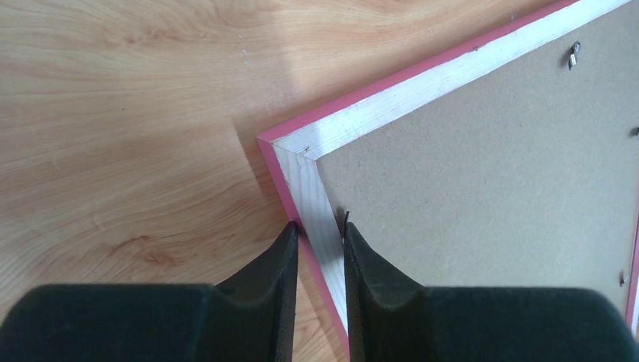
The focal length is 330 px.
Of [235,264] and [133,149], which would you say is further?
[235,264]

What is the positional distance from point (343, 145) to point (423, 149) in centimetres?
4.5

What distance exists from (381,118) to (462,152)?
0.065m

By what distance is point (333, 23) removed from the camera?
0.447 ft

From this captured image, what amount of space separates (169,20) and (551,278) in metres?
0.319

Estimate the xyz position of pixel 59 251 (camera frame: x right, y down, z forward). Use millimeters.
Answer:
(-89, 24, 112)

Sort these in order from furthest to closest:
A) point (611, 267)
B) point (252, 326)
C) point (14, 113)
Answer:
point (611, 267)
point (14, 113)
point (252, 326)

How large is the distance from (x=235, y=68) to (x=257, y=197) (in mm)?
52

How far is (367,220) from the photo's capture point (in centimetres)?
15.9

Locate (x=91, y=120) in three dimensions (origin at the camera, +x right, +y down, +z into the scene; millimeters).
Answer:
(-74, -20, 107)

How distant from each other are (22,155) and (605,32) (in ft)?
1.013

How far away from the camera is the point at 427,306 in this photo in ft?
0.117

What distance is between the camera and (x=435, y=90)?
0.147m

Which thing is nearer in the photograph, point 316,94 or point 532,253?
point 316,94

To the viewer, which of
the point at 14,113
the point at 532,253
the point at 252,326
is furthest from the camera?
the point at 532,253

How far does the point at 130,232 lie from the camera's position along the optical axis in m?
0.121

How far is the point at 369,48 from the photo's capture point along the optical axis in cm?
14.7

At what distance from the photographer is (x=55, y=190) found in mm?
108

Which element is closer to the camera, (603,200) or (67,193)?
(67,193)

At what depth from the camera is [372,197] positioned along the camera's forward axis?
0.157 meters

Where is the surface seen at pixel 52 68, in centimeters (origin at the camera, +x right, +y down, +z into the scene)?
(-8.1, -3.4, 10.0)

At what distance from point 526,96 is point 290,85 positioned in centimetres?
14.4

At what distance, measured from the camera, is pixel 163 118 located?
11.7 centimetres
